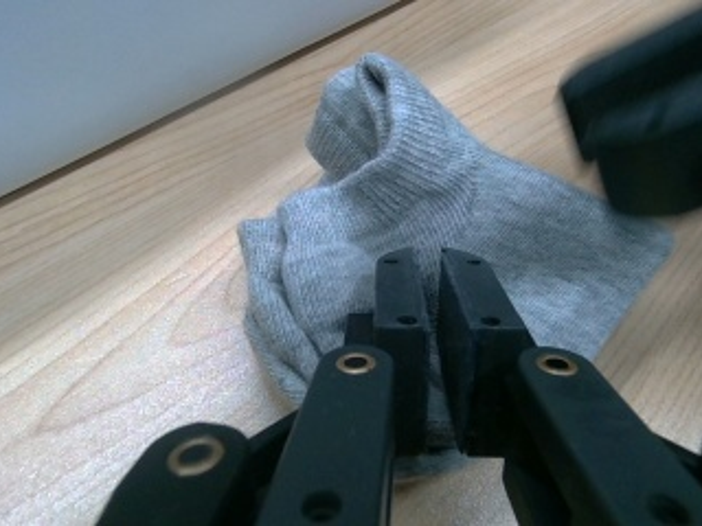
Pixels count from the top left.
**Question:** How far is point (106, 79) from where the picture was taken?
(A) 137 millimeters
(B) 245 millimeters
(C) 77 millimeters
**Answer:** A

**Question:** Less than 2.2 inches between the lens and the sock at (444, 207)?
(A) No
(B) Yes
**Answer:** A

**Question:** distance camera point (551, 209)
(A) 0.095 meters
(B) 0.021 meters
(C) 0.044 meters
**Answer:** A

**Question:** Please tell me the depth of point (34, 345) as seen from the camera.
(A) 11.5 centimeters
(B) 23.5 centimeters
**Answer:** A

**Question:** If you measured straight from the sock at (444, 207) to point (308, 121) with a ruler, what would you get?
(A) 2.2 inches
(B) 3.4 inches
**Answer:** B

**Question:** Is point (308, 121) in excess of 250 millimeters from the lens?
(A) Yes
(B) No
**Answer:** B

